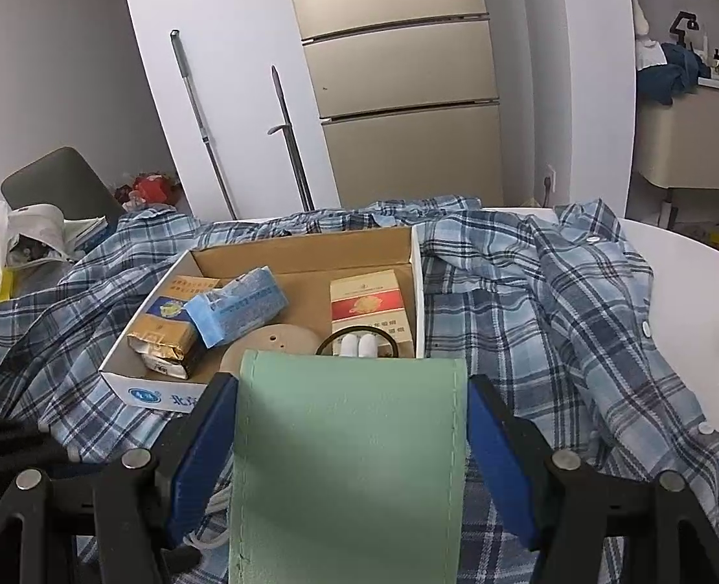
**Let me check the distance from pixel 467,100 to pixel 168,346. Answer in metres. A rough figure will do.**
I get 1.02m.

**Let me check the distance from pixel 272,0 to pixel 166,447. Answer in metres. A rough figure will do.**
I get 1.71m.

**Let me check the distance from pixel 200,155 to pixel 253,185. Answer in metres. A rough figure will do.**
I get 0.31m.

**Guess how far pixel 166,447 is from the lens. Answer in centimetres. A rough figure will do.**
Its depth is about 8cm.

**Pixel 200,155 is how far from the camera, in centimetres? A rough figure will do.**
Estimated at 174cm.

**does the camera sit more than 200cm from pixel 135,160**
yes

